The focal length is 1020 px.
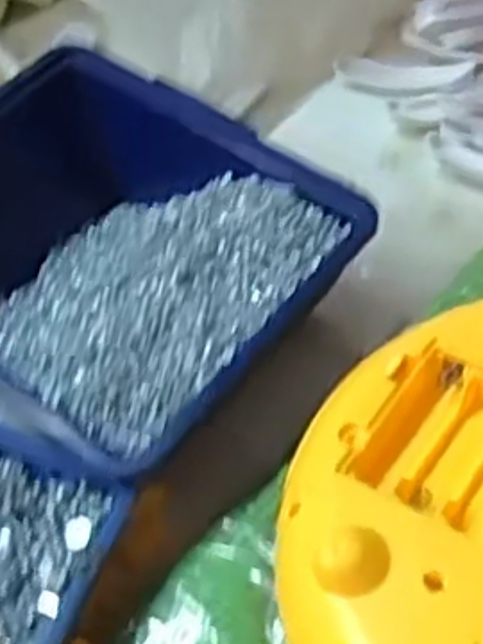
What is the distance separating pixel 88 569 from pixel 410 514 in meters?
0.098

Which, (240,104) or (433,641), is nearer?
(433,641)

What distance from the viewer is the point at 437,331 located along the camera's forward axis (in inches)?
12.96

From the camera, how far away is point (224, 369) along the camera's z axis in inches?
13.47

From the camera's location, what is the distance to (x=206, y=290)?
0.361 m

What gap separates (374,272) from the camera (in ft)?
1.400

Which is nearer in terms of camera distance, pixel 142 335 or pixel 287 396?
pixel 142 335

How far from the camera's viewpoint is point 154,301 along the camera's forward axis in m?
0.359

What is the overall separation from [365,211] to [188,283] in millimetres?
70

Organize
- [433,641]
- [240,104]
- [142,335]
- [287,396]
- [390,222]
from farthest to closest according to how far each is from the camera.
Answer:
[240,104] > [390,222] > [287,396] > [142,335] > [433,641]

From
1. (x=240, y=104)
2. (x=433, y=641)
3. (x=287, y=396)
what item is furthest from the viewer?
(x=240, y=104)

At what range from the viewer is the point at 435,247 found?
43.6cm

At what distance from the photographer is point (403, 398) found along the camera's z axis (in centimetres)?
31.6

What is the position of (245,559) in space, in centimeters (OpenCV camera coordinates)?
(0.2, 7.6, 32.9)

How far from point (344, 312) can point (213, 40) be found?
0.529 feet

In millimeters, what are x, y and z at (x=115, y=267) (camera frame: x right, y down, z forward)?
(-46, -20, 377)

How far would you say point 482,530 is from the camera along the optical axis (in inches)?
11.62

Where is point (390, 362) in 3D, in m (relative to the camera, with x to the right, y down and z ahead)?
(0.048, 0.013, 0.325)

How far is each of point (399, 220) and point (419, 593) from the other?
8.34 inches

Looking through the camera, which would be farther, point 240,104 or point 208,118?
point 240,104

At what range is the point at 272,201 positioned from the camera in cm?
38.3

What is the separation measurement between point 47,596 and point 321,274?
0.143 metres

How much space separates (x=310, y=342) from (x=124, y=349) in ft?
0.279
